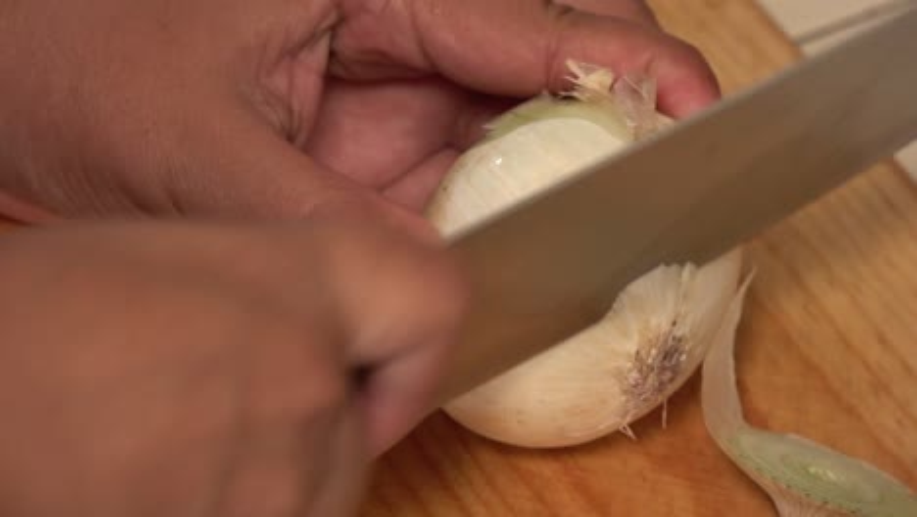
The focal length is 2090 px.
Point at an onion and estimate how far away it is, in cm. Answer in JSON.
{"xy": [635, 318], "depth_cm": 47.6}
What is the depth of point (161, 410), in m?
0.340
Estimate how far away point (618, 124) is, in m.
0.480
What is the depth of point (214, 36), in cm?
50.1
